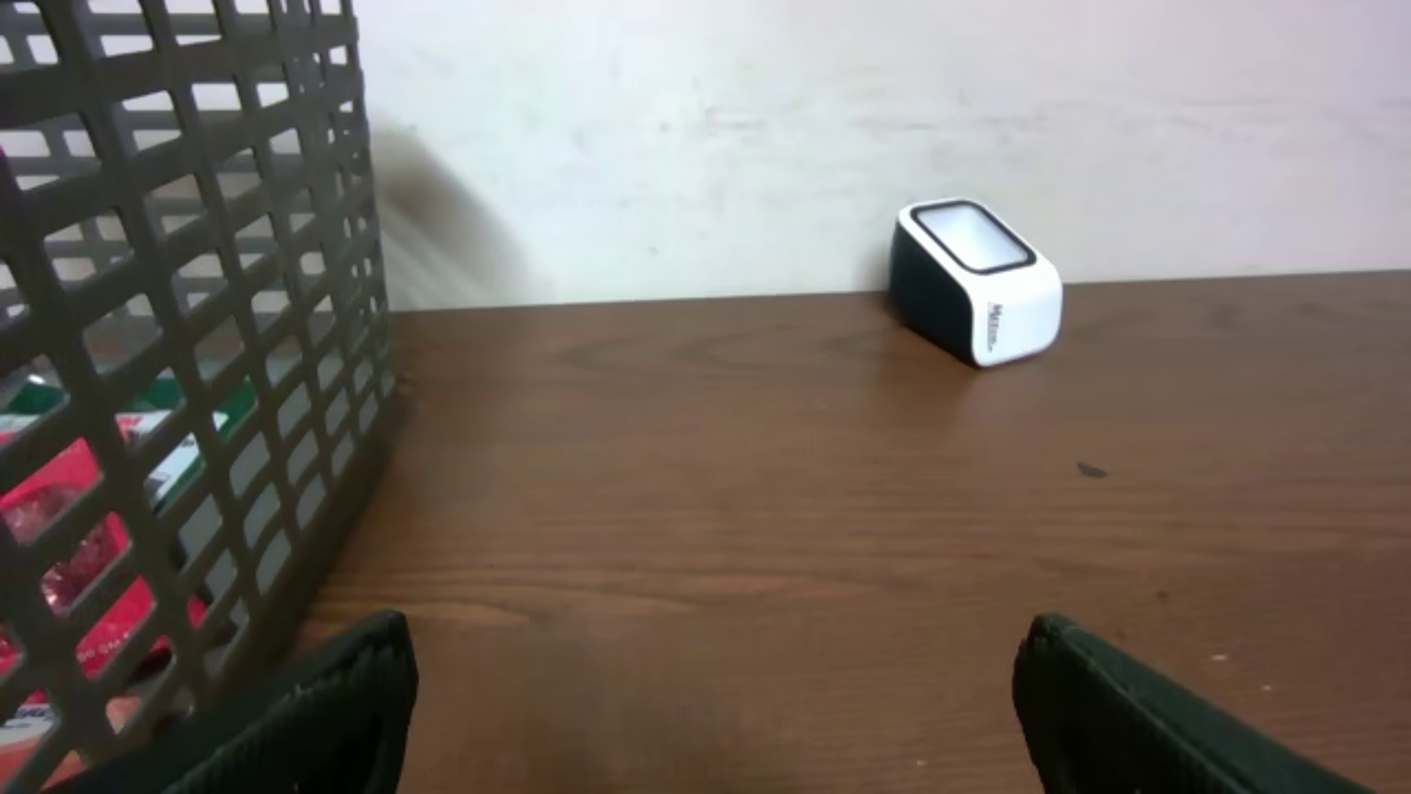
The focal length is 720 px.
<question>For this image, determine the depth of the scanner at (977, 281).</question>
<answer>492 mm.</answer>
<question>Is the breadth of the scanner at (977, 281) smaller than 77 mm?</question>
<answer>Nope.</answer>
